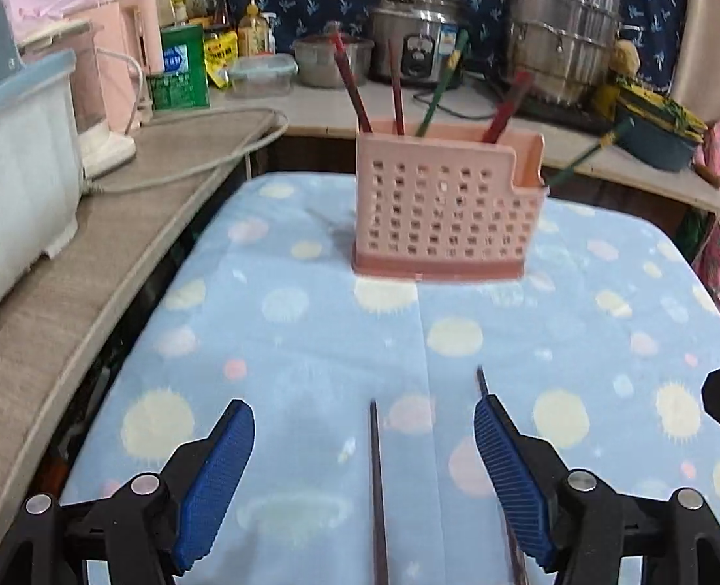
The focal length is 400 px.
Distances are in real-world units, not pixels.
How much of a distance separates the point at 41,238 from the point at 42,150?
0.084 m

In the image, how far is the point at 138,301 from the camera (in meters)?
0.354

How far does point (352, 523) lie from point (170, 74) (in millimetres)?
751

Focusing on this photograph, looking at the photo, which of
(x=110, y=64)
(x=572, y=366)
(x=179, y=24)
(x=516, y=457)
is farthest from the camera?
(x=179, y=24)

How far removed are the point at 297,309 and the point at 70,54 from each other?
0.329m

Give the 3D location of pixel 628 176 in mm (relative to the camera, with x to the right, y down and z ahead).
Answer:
(517, -225, 626)

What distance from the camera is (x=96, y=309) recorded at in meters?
0.271

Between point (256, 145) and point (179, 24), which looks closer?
point (256, 145)

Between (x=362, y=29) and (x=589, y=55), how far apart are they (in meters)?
0.670

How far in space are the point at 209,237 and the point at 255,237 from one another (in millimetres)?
58

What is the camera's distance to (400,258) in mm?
397

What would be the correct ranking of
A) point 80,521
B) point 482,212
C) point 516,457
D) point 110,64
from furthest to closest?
1. point 110,64
2. point 482,212
3. point 516,457
4. point 80,521

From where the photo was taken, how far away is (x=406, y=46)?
790 mm

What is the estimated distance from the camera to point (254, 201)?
515 mm

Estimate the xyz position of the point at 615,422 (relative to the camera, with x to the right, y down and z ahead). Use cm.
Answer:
(21.8, 11.0, 28.0)

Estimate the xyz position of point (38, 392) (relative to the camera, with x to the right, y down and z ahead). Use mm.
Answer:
(-226, 69, 208)

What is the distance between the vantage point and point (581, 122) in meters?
0.761

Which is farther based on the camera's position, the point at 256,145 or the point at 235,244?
the point at 256,145

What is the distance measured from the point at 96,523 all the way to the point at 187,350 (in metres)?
0.282

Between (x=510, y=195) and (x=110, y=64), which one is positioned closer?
(x=510, y=195)

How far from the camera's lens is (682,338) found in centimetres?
34.9

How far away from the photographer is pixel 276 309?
0.368 meters

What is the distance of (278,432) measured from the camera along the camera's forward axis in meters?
0.277
